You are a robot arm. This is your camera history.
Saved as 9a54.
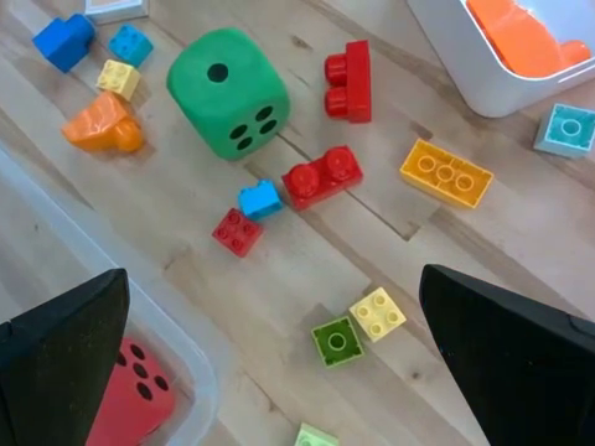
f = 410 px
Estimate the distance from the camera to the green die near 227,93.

12.3 inches.

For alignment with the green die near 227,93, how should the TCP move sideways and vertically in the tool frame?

Left by 1.0 inches, up by 1.5 inches.

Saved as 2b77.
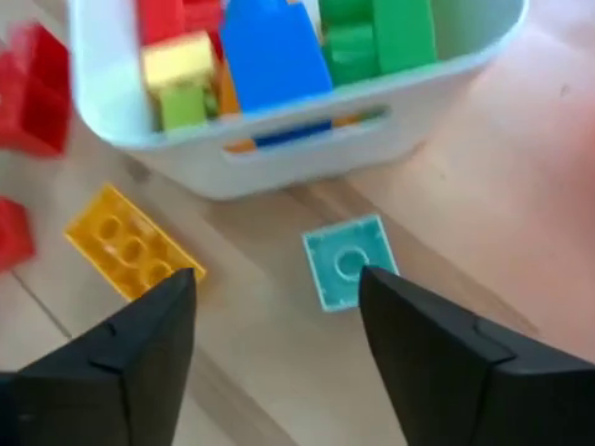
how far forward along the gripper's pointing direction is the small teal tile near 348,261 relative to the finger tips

2.0 inches.

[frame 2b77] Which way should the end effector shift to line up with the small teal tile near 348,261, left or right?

Right.

